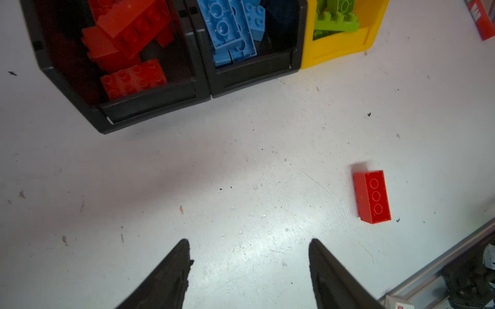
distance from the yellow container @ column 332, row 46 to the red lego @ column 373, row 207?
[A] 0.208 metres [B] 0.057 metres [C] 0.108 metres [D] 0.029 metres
[A]

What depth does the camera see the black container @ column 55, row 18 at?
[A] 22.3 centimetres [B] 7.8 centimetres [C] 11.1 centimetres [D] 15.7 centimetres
[D]

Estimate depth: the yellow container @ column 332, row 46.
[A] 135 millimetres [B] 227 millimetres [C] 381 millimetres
[B]

